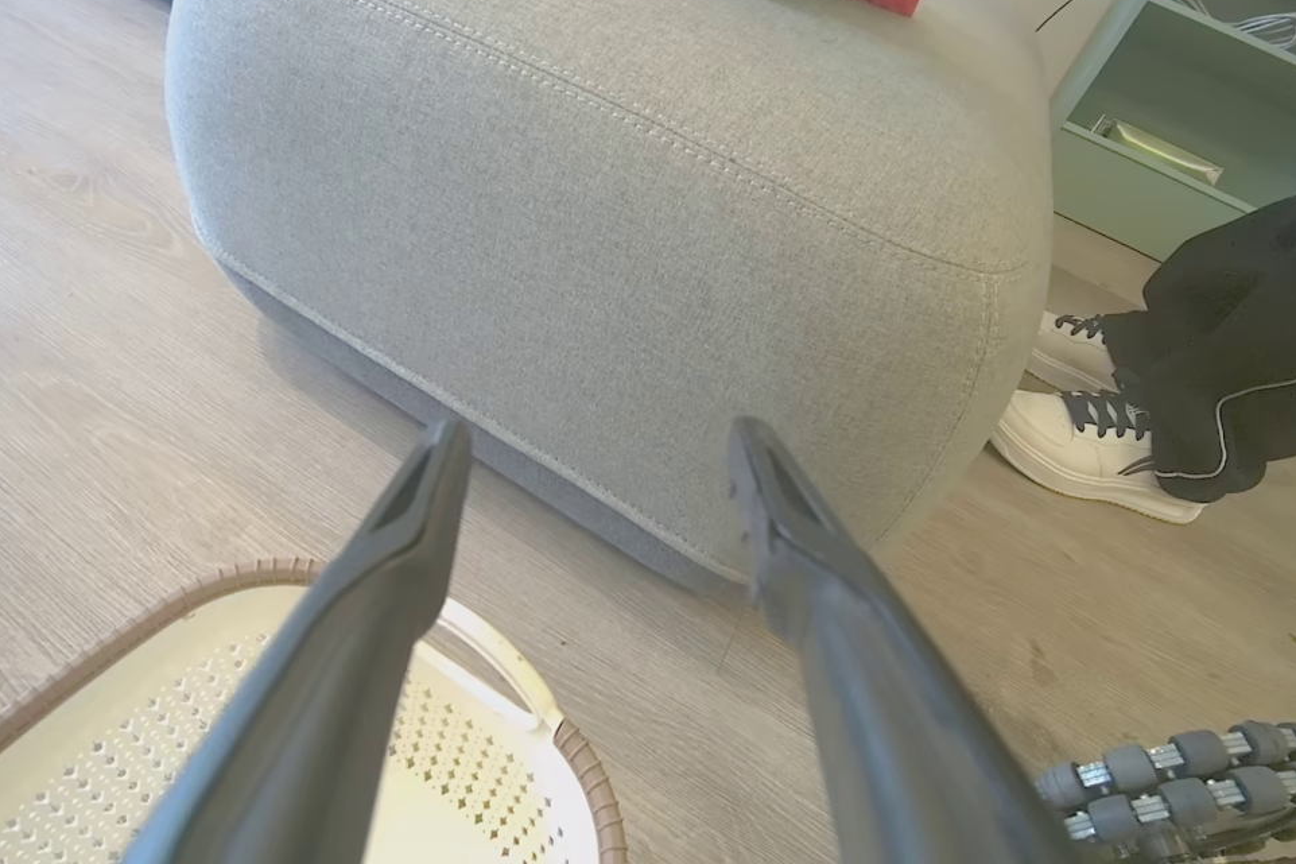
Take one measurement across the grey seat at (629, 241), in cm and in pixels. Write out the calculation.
Real size: about 54.2 cm
Edges: (177, 159), (1037, 316)
Size in pixels = sqrt((1037 - 177)^2 + (316 - 159)^2) = 874 px
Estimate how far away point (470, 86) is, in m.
0.33
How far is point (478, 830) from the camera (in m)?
0.35
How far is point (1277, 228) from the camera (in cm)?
61.2
